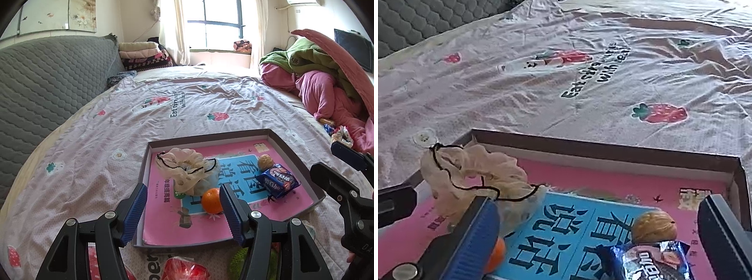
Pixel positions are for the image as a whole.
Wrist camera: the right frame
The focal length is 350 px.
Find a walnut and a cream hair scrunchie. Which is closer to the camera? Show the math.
Walnut: pixel (653, 226), depth ~ 24.6 cm
Cream hair scrunchie: pixel (468, 176), depth ~ 27.8 cm
Compare the depths: 24.6 < 27.8
Answer: walnut
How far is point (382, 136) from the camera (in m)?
0.415
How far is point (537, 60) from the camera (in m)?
0.666
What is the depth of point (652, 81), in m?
0.579
